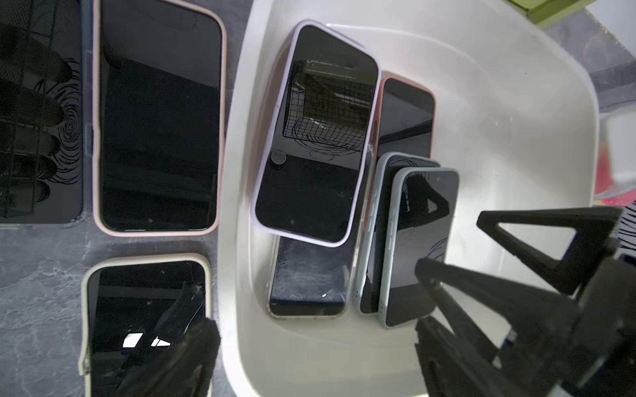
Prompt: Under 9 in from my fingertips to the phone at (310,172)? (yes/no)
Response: yes

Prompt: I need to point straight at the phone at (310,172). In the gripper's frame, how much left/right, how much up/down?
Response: left by 0.2 in, up by 1.3 in

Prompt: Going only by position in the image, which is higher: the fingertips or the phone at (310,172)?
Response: the phone at (310,172)

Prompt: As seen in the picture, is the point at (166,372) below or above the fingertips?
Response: below

